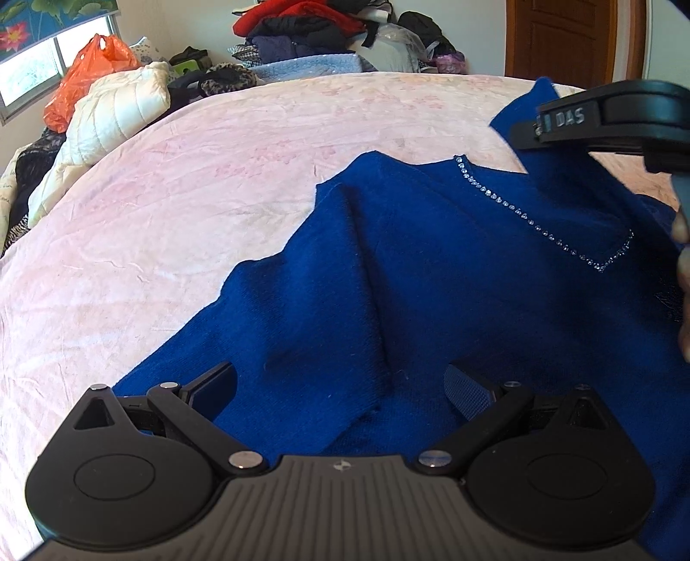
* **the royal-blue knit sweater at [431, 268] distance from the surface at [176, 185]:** 31 centimeters
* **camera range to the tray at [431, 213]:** Tray not found
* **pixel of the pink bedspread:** [181, 181]
